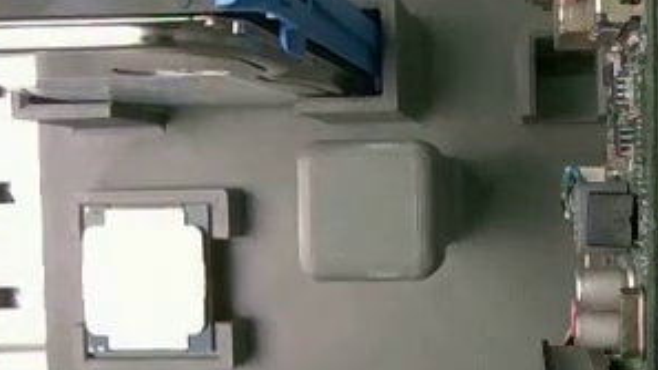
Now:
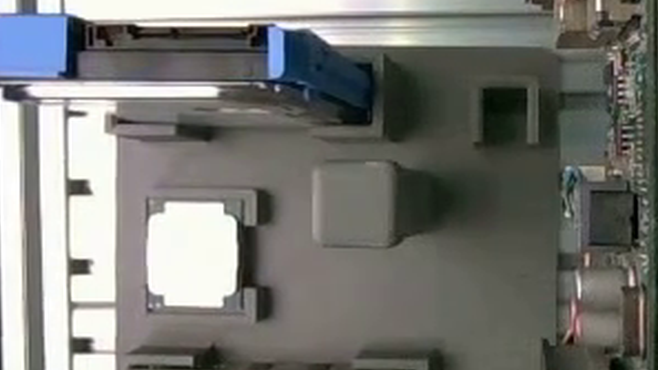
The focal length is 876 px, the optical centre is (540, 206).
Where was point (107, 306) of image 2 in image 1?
[37, 350]
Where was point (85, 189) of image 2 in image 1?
[4, 195]
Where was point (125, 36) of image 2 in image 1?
out of view
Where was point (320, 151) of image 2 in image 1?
[312, 133]
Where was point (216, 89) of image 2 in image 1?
[136, 31]
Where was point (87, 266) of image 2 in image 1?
[10, 297]
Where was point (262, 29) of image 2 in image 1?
out of view
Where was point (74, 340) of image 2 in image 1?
out of view
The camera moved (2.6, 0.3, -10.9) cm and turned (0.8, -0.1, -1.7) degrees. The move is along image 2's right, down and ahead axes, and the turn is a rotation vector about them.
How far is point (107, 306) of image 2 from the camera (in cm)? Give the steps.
Same point in image 1: (37, 350)
Lens distortion: small
Without the rotation = (37, 350) rotated by (-0.8, 0.1, 1.7) degrees = (34, 347)
Disparity in x = 34 - 107 = -73 px
Pixels from centre = 34 - 540 = -506 px
Depth = (focal length * move right - pixels from centre * move ahead) / disparity = (876 * 2.6 - (-506) * (-10.9)) / (-73) = (2277.6 - 5515.4) / (-73) = -3237.8 / (-73) = 44.4 cm
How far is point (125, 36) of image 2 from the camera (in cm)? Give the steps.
Same point in image 1: out of view, so can't triangulate
Estimated depth: about 28.0 cm
